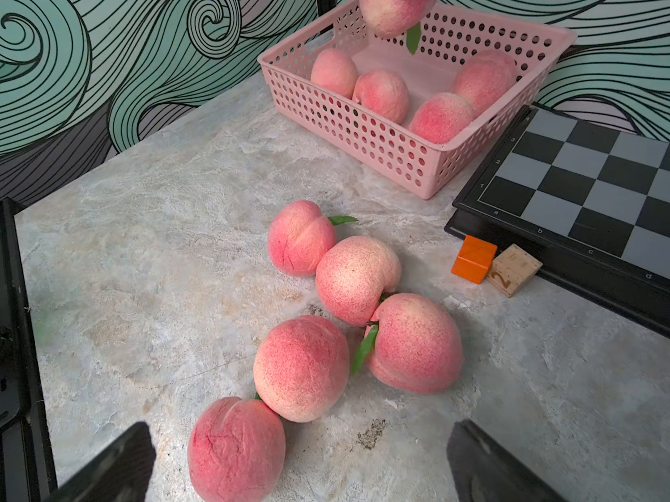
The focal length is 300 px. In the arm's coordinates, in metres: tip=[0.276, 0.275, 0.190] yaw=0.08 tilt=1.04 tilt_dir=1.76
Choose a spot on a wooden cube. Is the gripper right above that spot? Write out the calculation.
Wooden cube: at (515, 269)
Spot straight below the gripper: (335, 460)
Offset right in the image ≈ 0.174 m
Offset up in the image ≈ 0.142 m
Image right, in the arm's axes = (cos(yaw), sin(yaw)) = (cos(0.08), sin(0.08)) = (0.997, 0.080)
Image up, in the arm's axes = (-sin(yaw), cos(yaw)) = (-0.080, 0.997)
Move = offset right * image right + offset up * image up = 0.174 * (0.997, 0.080) + 0.142 * (-0.080, 0.997) = (0.162, 0.155) m
Target = tip + move = (0.276, 0.275) + (0.162, 0.155) = (0.438, 0.430) m
Length of the move = sqrt(0.162^2 + 0.155^2) = 0.224 m
Lined up (within 0.02 m)? 0.224 >= 0.02, so no
